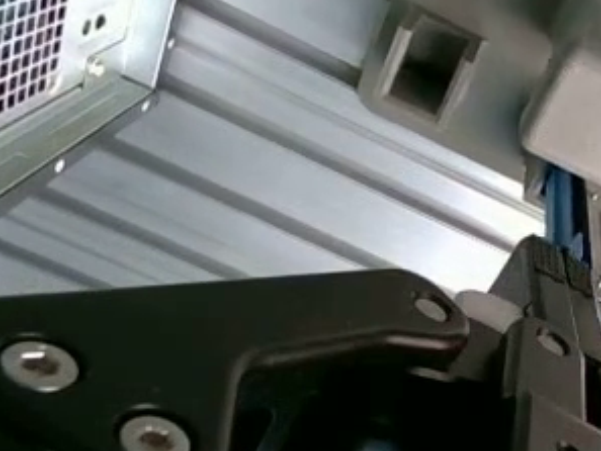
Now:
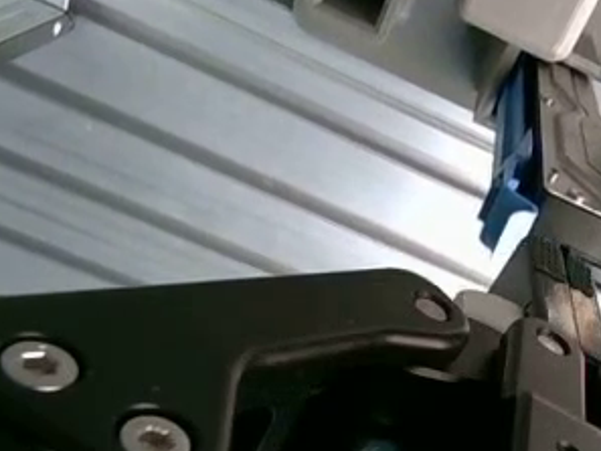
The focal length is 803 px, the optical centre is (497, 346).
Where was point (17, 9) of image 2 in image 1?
[112, 91]
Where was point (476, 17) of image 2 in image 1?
[539, 149]
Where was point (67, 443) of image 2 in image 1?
on the gripper
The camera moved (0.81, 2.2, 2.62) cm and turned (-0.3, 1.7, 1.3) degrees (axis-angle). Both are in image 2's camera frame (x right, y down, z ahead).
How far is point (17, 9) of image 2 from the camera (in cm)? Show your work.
In image 1: (112, 91)
Lens distortion: too large to triangulate
Estimated depth ≈ 28.9 cm
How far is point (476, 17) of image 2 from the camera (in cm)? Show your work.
In image 1: (539, 149)
Lens distortion: small
Without the rotation = (539, 149) rotated by (0.3, -1.7, -1.3) degrees = (511, 144)
Shift in y = 144 - 17 = 127 px
Pixels from centre = 144 - 346 = -202 px
Depth = (focal length · move down - pixels from centre · move ahead) / shift = (803 · 2.2 - (-202) · 2.62) / 127 = (1766.6 - (-529.24)) / 127 = 2295.84 / 127 = 18.1 cm
